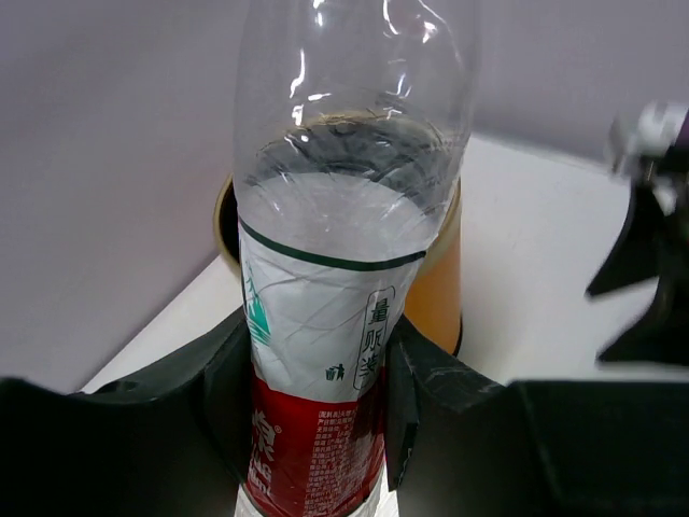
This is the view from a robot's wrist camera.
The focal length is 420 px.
Query: Find the depth of point (591, 50).
Result: 591 mm
Query: Estimate, in the real 3D scene, the distance from point (631, 41) to point (572, 172).
Result: 190 mm
Query: nearer the camera? point (572, 172) or point (631, 41)
Result: point (631, 41)
Query: I'd like the distance from the camera to point (146, 170).
Result: 571 mm
Query: What distance separates point (177, 378) from the camera?
Result: 81 mm
Query: Please report the distance between the lens and point (304, 478).
Result: 119 mm
Query: Give the depth of point (216, 497) relative to the camera.
Result: 102 mm
Query: How far is point (177, 378) located from point (591, 50)?
Result: 719 mm
